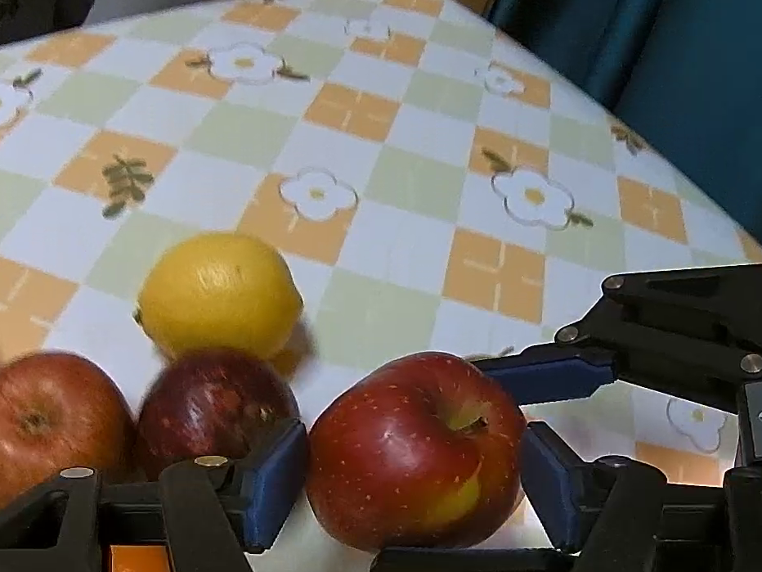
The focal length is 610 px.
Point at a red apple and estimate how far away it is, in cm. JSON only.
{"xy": [415, 456], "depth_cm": 14.7}
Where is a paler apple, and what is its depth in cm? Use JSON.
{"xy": [47, 427], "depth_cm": 15.9}
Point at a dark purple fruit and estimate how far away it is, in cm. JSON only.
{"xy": [215, 415], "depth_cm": 17.8}
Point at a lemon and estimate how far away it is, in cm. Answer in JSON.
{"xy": [219, 296], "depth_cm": 21.1}
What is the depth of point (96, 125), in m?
0.32
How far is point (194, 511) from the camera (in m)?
0.08
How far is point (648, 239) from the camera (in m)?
0.39
